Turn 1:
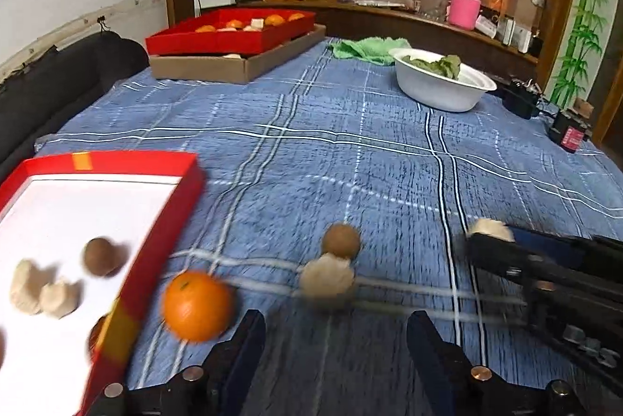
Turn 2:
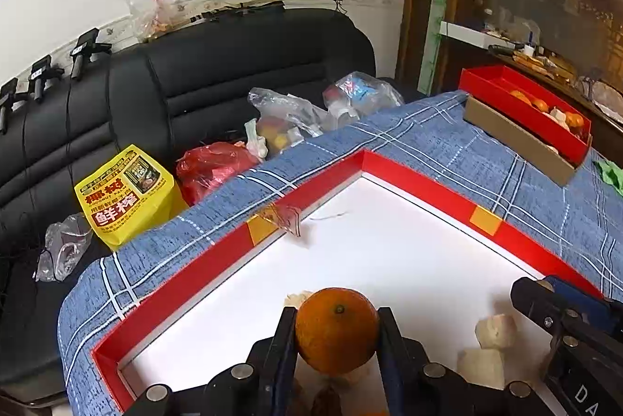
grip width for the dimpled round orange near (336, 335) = 30 millimetres
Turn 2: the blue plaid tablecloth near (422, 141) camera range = 329 millimetres
